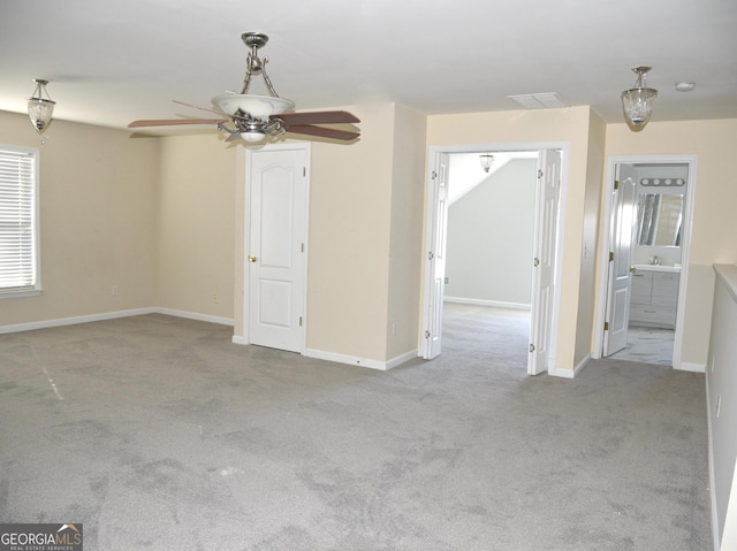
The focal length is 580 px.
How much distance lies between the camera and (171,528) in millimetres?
2510

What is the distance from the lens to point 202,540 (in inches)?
95.7

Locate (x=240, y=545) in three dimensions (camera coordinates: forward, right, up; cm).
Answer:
(240, -53, -111)

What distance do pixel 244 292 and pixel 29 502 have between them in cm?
348

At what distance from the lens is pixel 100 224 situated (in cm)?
713

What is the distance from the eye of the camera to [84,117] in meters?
6.29

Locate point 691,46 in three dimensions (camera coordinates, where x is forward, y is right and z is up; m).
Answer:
(3.11, 1.73, 1.23)

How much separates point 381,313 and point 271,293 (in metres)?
1.30

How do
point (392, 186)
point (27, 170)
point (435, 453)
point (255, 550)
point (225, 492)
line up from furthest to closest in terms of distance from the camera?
point (27, 170) → point (392, 186) → point (435, 453) → point (225, 492) → point (255, 550)

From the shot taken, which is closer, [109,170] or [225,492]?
[225,492]

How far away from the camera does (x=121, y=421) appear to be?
148 inches

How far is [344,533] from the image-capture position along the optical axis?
252 centimetres

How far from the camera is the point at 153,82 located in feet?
14.7

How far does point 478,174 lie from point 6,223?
21.6 feet

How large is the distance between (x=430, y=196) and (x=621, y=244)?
216 cm

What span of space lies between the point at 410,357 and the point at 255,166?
96.4 inches

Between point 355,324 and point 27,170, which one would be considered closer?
point 355,324

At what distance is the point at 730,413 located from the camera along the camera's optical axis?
2529 millimetres

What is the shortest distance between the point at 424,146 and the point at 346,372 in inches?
88.7

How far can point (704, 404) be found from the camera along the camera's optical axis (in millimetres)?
4492

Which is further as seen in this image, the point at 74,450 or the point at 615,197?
the point at 615,197

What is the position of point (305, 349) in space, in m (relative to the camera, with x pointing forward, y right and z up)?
(5.64, -0.61, -0.71)

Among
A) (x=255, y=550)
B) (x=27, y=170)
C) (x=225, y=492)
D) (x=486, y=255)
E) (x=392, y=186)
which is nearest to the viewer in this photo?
(x=255, y=550)
